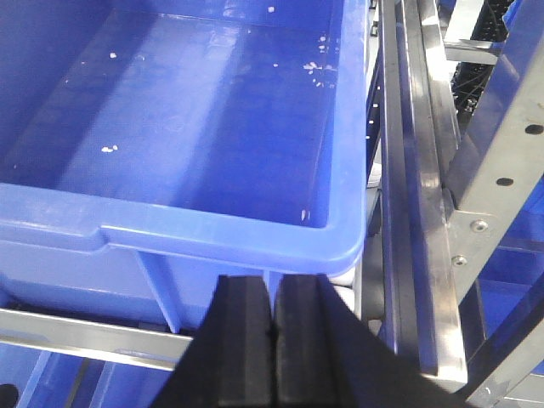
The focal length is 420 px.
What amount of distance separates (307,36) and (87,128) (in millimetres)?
319

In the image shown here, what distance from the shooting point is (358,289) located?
365 mm

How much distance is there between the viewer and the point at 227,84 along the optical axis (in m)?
0.521

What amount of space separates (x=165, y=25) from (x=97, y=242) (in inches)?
19.36

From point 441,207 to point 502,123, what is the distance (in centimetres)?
10.6

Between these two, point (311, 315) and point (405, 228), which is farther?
point (405, 228)

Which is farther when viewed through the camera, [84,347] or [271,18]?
[271,18]

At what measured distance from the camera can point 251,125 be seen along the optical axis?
0.476m

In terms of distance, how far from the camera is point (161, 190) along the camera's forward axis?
16.26 inches

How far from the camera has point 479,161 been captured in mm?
325

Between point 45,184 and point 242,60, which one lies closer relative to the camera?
point 45,184

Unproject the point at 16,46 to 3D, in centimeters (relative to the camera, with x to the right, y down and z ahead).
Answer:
(-25.5, -14.5, 43.3)

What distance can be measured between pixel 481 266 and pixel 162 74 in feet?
1.377

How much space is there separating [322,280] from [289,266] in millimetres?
78

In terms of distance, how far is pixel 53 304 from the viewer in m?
0.310

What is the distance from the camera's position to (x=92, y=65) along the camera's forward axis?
0.534 m

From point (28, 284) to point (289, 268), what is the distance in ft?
0.653

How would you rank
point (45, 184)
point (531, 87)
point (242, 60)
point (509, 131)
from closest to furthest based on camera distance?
point (531, 87), point (509, 131), point (45, 184), point (242, 60)

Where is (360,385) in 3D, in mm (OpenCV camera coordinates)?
(15, 31, 67)

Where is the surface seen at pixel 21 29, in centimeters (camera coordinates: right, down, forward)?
(-25.2, -16.4, 43.6)

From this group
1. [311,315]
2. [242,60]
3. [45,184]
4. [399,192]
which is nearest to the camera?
[311,315]

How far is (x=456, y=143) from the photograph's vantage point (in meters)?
0.456

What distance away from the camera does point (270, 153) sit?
449mm
